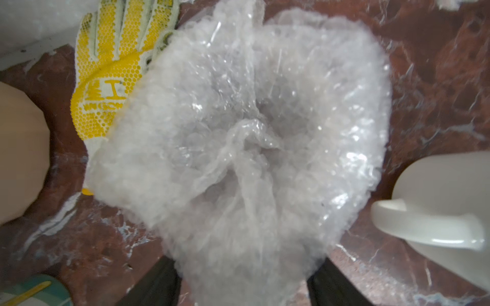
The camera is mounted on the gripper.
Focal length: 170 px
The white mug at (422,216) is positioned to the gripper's right.
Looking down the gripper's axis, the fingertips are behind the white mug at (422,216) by 0.9 cm.
